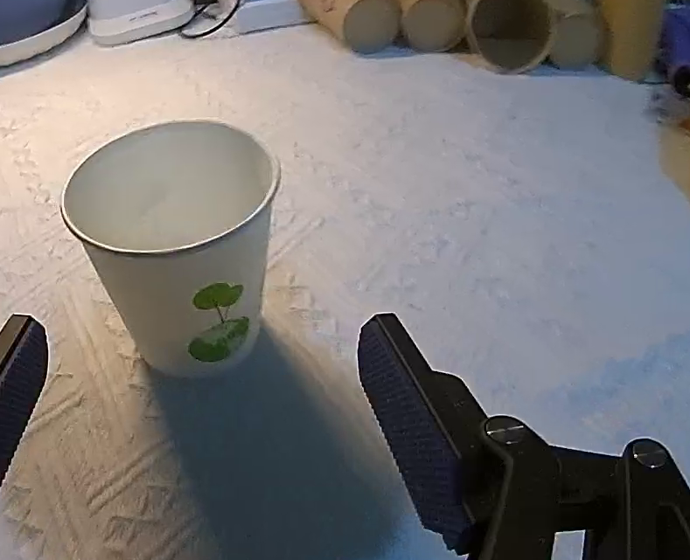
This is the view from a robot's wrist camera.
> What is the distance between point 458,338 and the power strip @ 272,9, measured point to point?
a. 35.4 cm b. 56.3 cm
a. 35.4 cm
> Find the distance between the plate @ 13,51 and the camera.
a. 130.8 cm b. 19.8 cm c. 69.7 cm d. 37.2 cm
d. 37.2 cm
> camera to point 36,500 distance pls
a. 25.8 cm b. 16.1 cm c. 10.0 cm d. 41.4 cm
b. 16.1 cm
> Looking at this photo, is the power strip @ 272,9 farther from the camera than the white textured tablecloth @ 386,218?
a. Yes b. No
a. Yes
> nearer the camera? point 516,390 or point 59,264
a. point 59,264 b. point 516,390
b. point 516,390
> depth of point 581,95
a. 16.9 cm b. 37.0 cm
b. 37.0 cm
